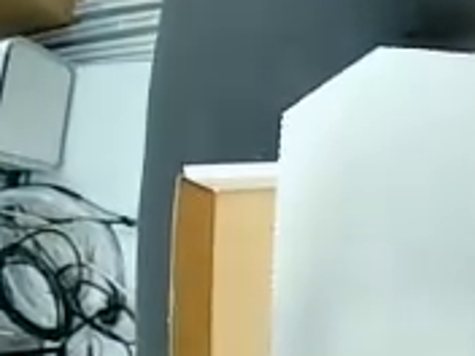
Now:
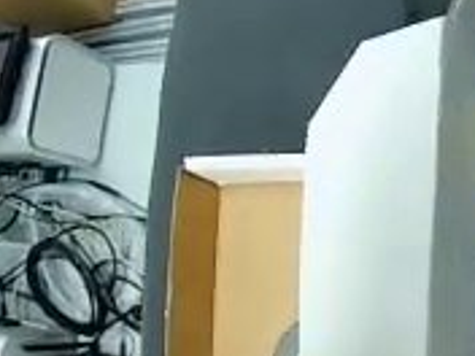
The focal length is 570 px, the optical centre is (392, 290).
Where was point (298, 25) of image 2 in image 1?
[286, 33]
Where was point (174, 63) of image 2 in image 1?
[160, 70]
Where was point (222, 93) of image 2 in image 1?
[212, 99]
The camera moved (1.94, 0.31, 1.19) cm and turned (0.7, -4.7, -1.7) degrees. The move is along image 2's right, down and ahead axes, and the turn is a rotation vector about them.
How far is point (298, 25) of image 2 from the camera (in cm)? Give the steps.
In image 1: (286, 33)
Lens distortion: too large to triangulate
Depth by eye ≈ 27.1 cm
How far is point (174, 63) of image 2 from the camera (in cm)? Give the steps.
In image 1: (160, 70)
Lens distortion: too large to triangulate
Depth by eye ≈ 28.3 cm
